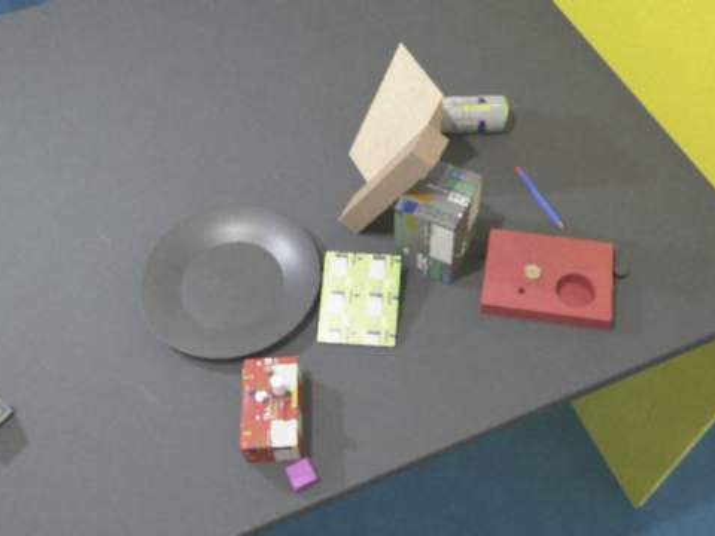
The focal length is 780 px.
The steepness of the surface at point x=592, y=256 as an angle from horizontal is 0 degrees.
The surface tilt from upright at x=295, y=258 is 68 degrees.
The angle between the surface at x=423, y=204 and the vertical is 90 degrees.
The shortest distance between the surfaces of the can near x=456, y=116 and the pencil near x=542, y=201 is 6.7 cm.
